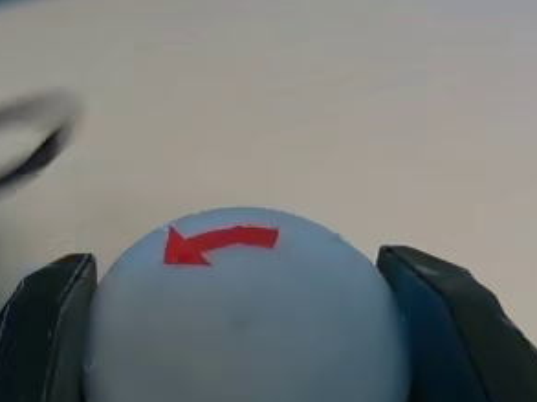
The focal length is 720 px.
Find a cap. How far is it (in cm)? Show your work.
Position in the image: (248, 364)
Endpoints: (85, 365), (407, 365)
Apparent size = 407 - 85 = 322 px
Real size: about 4.7 cm
Distance from the camera = focal length * real size / apparent size = 720 * 4.7 / 322 = 10.5 cm
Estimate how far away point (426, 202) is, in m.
0.435
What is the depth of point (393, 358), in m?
0.105
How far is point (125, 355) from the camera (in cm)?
10.6
